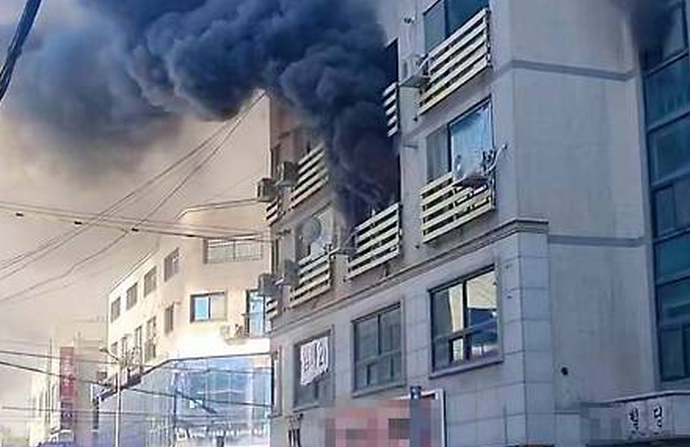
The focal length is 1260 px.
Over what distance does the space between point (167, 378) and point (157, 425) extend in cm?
233

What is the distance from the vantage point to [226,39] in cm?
2486

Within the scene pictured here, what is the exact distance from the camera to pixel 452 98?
2036cm

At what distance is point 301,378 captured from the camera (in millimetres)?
27482

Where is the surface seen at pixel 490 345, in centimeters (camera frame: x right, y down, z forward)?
(214, 180, 1881)

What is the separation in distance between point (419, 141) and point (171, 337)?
116ft

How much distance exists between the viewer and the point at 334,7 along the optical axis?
24245 millimetres

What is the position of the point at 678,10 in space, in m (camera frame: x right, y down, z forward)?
(4.71, -3.02, 17.98)

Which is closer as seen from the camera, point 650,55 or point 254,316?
point 650,55

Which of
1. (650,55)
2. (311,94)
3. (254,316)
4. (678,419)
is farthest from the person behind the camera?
(254,316)

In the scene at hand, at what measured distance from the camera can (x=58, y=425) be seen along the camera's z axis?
7819 cm

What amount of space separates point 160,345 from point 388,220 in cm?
3640

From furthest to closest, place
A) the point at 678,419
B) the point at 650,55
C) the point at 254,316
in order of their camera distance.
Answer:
1. the point at 254,316
2. the point at 650,55
3. the point at 678,419

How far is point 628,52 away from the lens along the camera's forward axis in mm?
18914

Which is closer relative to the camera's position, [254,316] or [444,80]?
[444,80]

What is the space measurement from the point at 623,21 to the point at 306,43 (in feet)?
23.6

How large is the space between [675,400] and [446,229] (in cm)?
535

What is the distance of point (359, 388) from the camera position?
78.5 ft

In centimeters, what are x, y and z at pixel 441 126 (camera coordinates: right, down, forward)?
(159, -160, 2084)

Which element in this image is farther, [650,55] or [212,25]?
[212,25]

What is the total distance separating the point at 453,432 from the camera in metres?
19.5

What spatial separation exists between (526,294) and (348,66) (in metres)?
7.10

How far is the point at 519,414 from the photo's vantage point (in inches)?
693
